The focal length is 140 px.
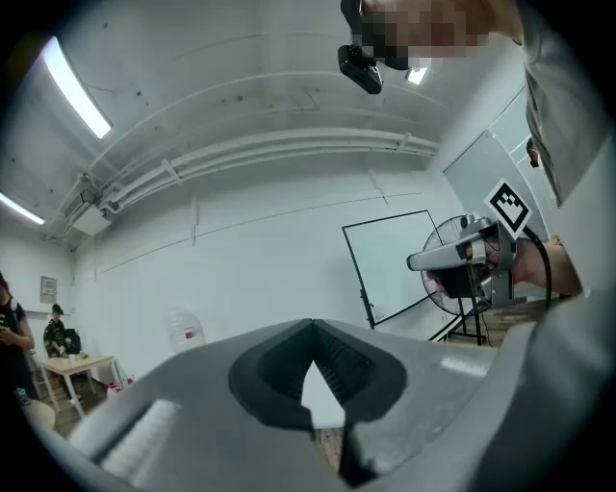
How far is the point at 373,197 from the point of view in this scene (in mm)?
1739

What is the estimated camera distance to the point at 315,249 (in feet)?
4.864

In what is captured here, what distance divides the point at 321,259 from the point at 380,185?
4.447ft

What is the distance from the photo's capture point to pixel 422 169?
6.752 ft

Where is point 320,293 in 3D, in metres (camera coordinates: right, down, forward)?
(0.117, 0.456, 1.364)

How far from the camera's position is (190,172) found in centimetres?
119.2

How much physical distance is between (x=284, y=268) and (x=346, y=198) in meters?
1.104

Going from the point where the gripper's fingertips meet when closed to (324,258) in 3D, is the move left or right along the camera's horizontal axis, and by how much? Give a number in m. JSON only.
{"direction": "right", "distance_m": 0.155}

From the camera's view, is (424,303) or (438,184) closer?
(424,303)

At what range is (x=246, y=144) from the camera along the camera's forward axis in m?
1.164

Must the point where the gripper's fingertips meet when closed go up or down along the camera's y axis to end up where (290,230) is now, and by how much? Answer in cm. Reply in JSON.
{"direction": "up", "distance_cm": 22.9}

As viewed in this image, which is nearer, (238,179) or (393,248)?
(393,248)

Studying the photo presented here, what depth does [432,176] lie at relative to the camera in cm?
190.6

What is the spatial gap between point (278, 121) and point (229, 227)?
134.9cm

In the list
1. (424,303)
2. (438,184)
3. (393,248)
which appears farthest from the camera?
(438,184)

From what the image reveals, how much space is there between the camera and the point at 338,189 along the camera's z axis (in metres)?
1.745

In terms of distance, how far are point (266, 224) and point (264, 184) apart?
0.577m

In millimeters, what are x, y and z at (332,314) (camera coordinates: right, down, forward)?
(228, 659, 1316)

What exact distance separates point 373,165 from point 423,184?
930 millimetres

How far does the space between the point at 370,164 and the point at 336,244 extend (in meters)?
1.438

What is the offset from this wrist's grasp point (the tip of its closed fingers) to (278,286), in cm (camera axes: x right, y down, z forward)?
(-29.8, 33.4, 123.9)

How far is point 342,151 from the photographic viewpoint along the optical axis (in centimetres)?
152.6

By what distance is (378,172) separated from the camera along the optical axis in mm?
1897

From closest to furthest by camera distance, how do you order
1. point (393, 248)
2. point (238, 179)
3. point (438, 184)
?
point (393, 248)
point (238, 179)
point (438, 184)

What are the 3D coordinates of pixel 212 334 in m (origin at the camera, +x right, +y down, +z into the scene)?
(-0.954, 0.876, 1.149)

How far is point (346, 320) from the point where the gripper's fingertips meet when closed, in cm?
141.8

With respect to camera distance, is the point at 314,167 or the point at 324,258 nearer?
the point at 324,258
